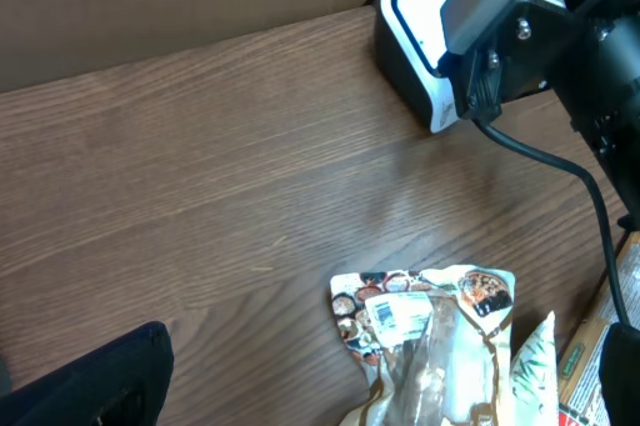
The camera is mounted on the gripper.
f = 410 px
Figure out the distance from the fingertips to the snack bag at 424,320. approximately 22.9 cm
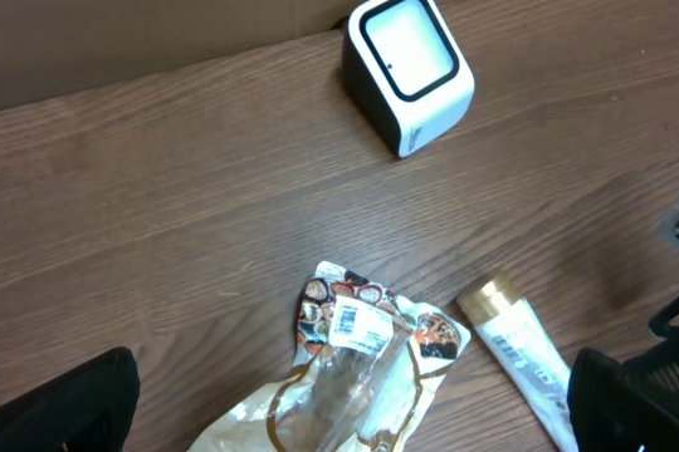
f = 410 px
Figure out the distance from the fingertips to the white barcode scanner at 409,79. approximately 30.6 cm
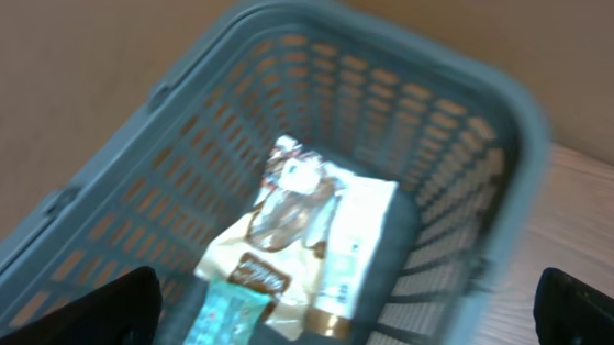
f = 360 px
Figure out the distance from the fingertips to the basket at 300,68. approximately 34.8 cm
